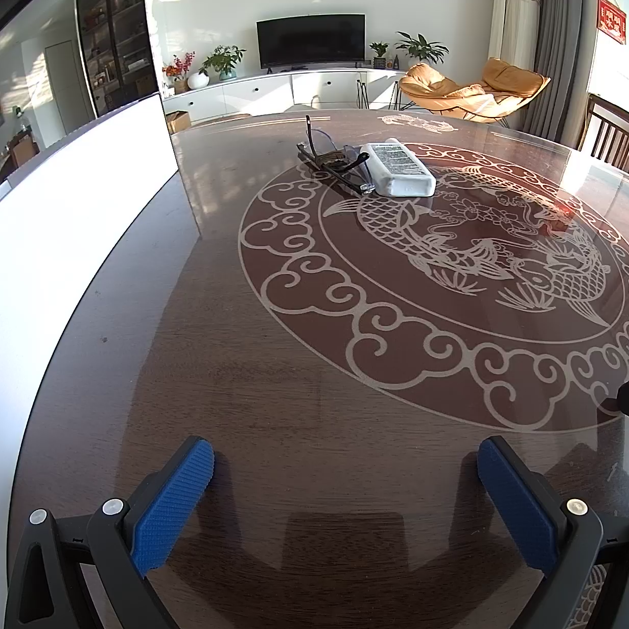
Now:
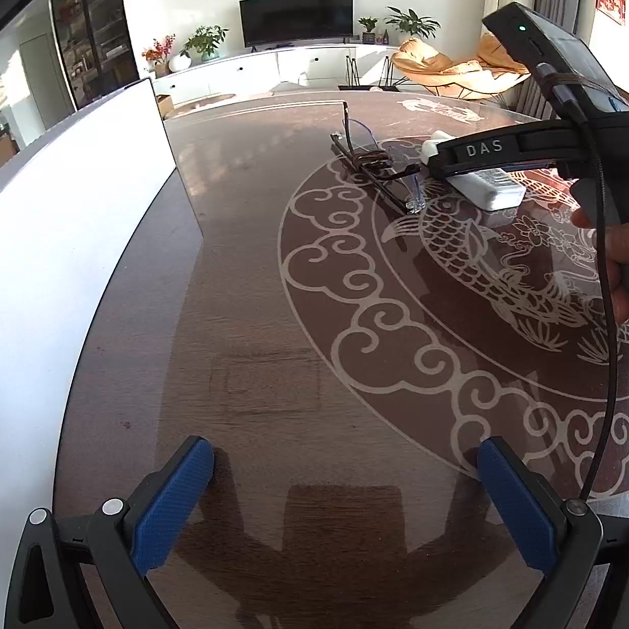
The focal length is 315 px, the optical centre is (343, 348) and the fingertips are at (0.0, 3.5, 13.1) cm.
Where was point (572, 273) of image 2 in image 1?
[505, 241]
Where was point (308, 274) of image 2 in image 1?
[258, 238]
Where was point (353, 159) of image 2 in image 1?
[316, 161]
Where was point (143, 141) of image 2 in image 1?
[146, 152]
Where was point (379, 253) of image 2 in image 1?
[318, 224]
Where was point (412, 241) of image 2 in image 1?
[349, 215]
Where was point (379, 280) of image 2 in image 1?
[312, 241]
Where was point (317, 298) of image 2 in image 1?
[261, 253]
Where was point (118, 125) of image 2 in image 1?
[128, 135]
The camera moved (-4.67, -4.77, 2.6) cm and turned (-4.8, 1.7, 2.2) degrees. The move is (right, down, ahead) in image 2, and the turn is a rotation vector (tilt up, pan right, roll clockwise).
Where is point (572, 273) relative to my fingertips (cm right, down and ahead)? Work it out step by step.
Same point in image 1: (505, 241)
Lens distortion: too large to triangulate
Depth by eye: about 16.6 cm
Right of the camera: about 15.4 cm
Down from the camera: about -5.0 cm
From the fingertips = (right, down, depth) - fingertips = (15.4, -5.0, 16.6) - (0.0, 3.5, 13.1) = (15.4, -8.5, 3.5) cm
Would the fingertips close on that exact spot? no
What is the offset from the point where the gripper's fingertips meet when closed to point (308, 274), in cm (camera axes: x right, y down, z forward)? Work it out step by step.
Same point in image 1: (258, 238)
Lens distortion: too large to triangulate
Depth by eye: about 16.0 cm
Right of the camera = (x - centre x) * depth / focal length = (308 - 343) * 16.0 / 315 = -1.8 cm
Down from the camera = (y - centre y) * depth / focal length = (274 - 348) * 16.0 / 315 = -3.8 cm
From the fingertips = (right, down, depth) - fingertips = (-1.8, -3.8, 16.0) - (0.0, 3.5, 13.1) = (-1.8, -7.3, 2.9) cm
Would the fingertips close on that exact spot? no
